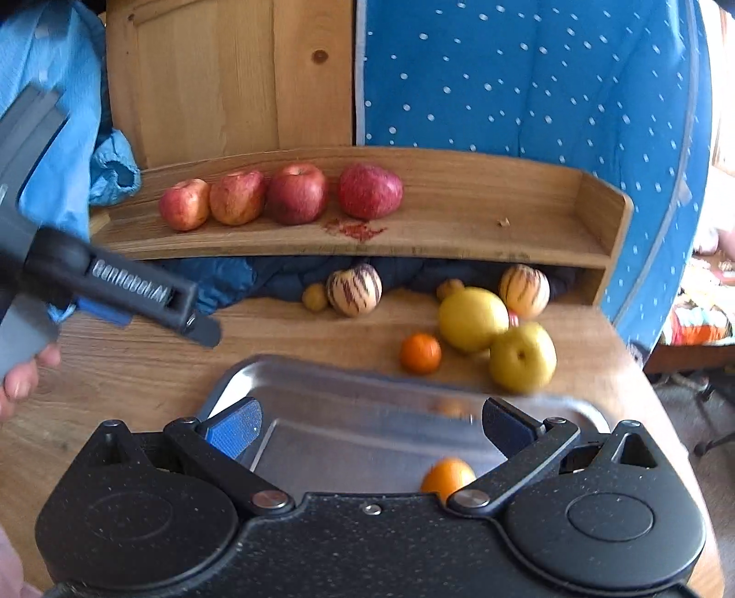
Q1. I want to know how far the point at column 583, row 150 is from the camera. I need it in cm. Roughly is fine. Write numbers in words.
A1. Thirty-four centimetres.

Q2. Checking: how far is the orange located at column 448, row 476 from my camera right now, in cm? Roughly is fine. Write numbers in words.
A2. Eighteen centimetres.

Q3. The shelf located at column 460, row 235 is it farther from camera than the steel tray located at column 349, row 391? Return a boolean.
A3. True

